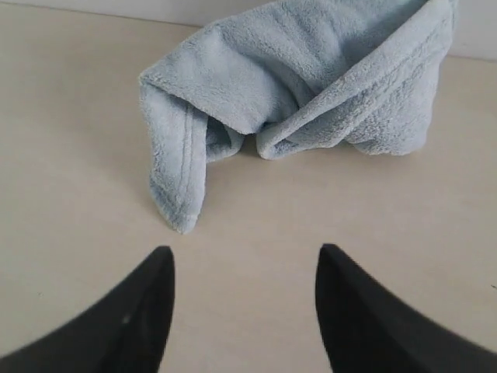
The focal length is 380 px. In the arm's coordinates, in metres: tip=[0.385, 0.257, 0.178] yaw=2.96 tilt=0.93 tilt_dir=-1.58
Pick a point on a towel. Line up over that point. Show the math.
Towel: pixel (311, 86)
Where the gripper would land: (297, 350)
Gap right in the image ≈ 0.027 m
Gap up in the image ≈ 0.189 m
Image right, in the arm's axes = (cos(yaw), sin(yaw)) = (cos(2.96), sin(2.96)) = (-0.984, 0.181)
Image up, in the arm's axes = (-sin(yaw), cos(yaw)) = (-0.181, -0.984)
Move = gap right * image right + gap up * image up = 0.027 * (-0.984, 0.181) + 0.189 * (-0.181, -0.984) = (-0.061, -0.181) m
Target = tip + move = (0.385, 0.257) + (-0.061, -0.181) = (0.324, 0.076) m
Length of the move = sqrt((-0.061)^2 + (-0.181)^2) = 0.191 m
Lined up already (within 0.02 m)? 0.191 >= 0.02, so no
